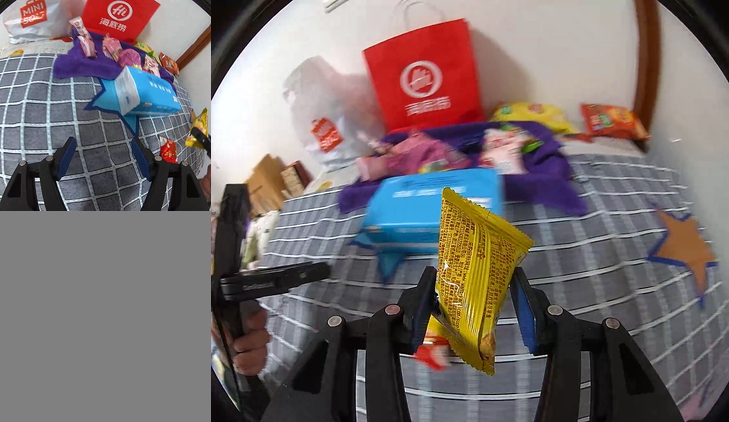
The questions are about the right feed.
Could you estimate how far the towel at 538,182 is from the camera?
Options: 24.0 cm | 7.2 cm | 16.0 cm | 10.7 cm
24.0 cm
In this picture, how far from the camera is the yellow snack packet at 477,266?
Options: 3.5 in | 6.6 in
3.5 in
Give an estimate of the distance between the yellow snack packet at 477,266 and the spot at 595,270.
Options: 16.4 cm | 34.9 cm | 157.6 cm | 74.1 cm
16.4 cm
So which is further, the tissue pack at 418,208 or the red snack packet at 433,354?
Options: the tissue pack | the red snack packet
the tissue pack
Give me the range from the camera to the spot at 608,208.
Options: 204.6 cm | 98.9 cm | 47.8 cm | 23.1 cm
23.1 cm
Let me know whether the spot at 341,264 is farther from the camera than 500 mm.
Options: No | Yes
No
